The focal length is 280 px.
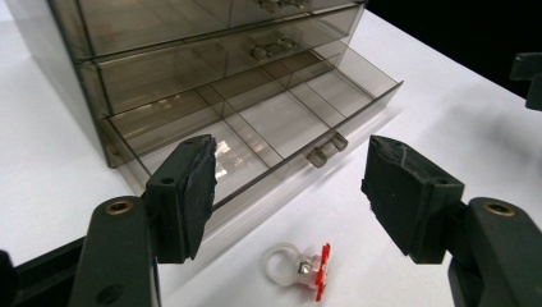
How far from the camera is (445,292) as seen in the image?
0.160 metres

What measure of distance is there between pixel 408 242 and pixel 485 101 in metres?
0.332

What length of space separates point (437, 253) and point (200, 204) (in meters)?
0.070

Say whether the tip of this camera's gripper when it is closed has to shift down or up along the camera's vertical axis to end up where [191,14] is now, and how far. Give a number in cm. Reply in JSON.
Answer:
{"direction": "up", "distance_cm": 6.9}

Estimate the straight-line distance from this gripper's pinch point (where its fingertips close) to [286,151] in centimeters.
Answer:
9.0

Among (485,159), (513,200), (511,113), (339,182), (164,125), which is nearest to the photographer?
(164,125)

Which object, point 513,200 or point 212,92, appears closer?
point 212,92

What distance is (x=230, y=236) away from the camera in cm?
15.3

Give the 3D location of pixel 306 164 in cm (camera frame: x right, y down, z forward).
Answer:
(2.4, 0.7, 19.2)

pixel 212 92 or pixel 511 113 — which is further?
pixel 511 113

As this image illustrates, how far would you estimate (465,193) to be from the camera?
0.712ft

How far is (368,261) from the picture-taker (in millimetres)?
162

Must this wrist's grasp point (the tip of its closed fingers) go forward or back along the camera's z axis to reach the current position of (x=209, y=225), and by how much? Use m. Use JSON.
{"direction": "forward", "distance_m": 0.030}

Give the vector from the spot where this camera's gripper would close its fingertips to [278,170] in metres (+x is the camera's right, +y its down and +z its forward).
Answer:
(-0.006, 0.008, 0.045)

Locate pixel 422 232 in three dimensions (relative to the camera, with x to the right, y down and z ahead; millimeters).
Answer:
(42, 22, 76)

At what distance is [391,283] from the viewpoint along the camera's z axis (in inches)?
6.16

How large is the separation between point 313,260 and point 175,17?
135mm

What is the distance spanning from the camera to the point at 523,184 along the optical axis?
0.240 metres

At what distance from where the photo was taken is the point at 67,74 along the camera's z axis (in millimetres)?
128

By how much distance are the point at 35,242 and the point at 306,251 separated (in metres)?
0.136

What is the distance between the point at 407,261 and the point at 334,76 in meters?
0.183

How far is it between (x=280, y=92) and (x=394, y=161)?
0.548 feet

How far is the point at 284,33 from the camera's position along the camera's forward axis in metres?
0.190

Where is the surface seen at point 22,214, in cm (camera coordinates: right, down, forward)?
(-12.5, 3.0, 13.9)

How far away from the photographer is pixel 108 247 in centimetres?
5.6

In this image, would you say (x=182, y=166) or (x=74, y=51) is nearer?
(x=182, y=166)

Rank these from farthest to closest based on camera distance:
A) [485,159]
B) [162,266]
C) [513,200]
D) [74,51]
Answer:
[485,159] → [513,200] → [162,266] → [74,51]
